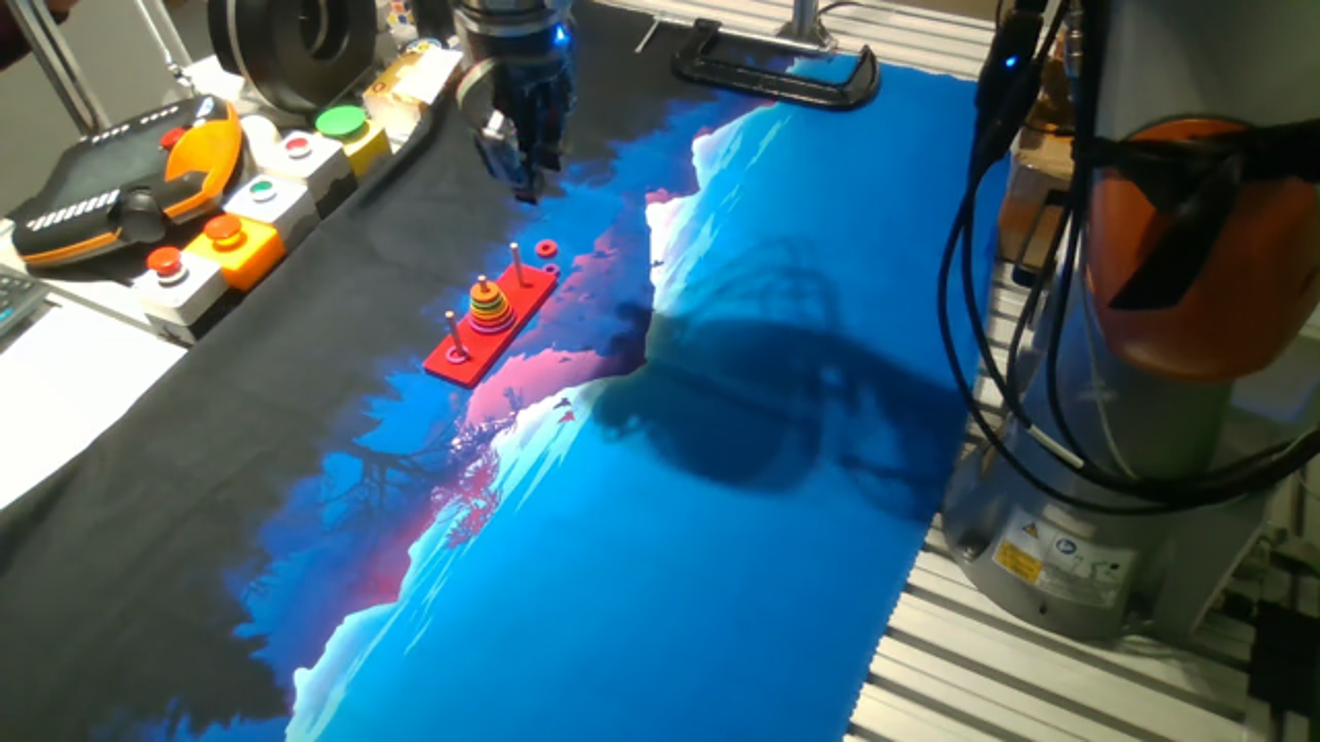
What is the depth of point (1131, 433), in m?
0.657
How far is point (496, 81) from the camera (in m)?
0.728
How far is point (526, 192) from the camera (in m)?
0.820
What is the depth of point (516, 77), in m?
0.721
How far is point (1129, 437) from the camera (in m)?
0.657
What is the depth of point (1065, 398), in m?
0.680
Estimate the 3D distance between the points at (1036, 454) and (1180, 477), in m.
0.094
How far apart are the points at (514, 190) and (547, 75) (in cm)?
12.0
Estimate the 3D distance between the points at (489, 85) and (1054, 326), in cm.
46.5
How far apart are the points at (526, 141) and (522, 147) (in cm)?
0.7
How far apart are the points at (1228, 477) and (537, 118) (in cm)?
58.3
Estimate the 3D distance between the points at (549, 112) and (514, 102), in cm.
7.2
